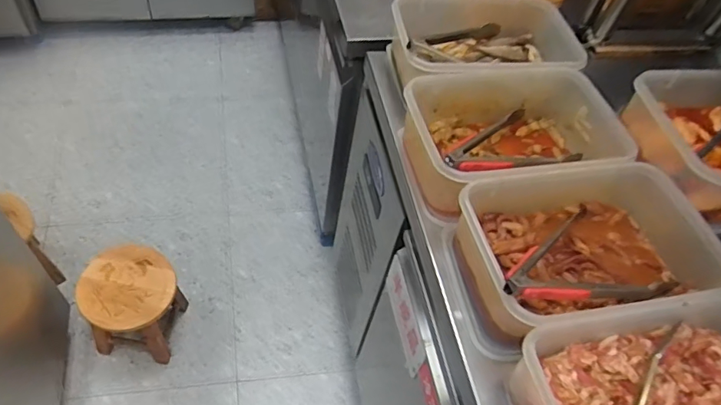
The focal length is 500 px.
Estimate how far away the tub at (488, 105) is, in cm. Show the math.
Endpoints: (407, 159), (603, 97)
True size ≈ 32.2 cm
Size in pixels = √((603 - 407)² + (159 - 97)²) = 206 px
Distance from the camera = focal length × true size / size in pixels = 500 × 32.2 / 206 = 78.2 cm
